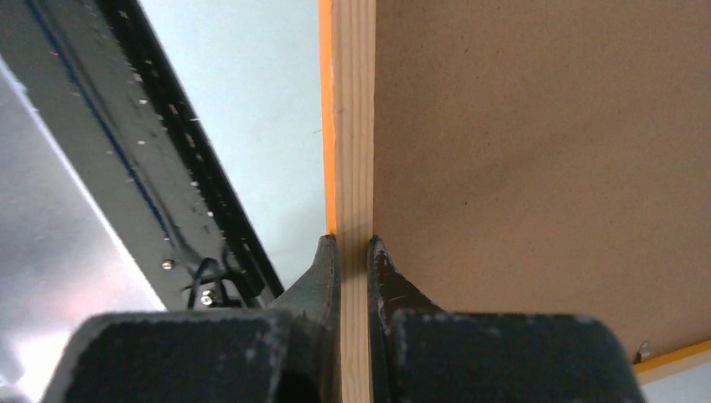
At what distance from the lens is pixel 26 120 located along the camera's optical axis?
1.142 feet

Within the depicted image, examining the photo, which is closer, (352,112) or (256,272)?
(352,112)

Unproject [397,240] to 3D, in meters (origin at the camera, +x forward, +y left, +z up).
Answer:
(0.168, -0.018, -0.017)

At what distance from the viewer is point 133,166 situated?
0.347 meters

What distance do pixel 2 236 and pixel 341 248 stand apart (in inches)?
19.57

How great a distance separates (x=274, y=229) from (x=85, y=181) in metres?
0.201

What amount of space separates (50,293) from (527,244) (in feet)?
1.748

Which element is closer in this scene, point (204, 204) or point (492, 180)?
point (492, 180)

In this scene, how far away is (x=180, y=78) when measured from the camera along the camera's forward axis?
12.20 inches

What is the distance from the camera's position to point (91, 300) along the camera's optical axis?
1.405 ft

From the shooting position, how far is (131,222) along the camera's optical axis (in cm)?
37.1

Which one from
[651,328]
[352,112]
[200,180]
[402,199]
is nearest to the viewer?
[352,112]

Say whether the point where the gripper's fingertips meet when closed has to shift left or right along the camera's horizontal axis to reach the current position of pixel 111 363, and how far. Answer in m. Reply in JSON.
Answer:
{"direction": "left", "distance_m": 0.021}

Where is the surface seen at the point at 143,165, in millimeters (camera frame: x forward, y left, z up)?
(344, 207, 36)

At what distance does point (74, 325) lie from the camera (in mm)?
449

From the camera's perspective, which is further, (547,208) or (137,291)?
(137,291)

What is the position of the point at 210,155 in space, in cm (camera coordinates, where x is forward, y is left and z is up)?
(33.5, 13.7, 4.4)

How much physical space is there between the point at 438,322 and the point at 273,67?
0.293 metres

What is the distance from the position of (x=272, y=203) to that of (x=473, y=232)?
20.9cm

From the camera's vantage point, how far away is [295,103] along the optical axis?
0.298 meters

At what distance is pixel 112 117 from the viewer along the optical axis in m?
0.331

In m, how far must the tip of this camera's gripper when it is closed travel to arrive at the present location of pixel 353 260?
0.036

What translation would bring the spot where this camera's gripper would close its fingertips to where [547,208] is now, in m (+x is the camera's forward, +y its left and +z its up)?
(0.042, -0.101, 0.014)

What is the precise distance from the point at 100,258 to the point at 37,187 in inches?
3.77

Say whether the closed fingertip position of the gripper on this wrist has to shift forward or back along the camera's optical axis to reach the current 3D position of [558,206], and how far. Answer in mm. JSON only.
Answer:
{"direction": "forward", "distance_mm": 43}

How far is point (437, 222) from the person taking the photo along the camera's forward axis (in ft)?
0.565

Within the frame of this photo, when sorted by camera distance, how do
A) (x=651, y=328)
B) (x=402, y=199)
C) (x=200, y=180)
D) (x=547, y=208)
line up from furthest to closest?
(x=200, y=180) > (x=651, y=328) > (x=547, y=208) > (x=402, y=199)
